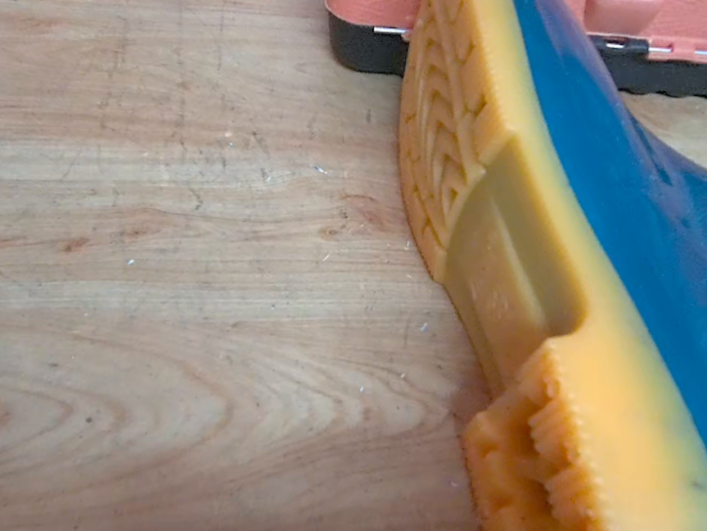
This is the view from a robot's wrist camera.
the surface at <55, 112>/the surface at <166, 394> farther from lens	the surface at <55, 112>
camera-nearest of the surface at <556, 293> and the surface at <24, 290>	the surface at <556, 293>
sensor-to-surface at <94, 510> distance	151 millimetres
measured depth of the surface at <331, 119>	260 millimetres
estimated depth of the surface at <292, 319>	193 millimetres
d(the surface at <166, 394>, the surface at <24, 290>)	66 millimetres
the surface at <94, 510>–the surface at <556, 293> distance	136 millimetres
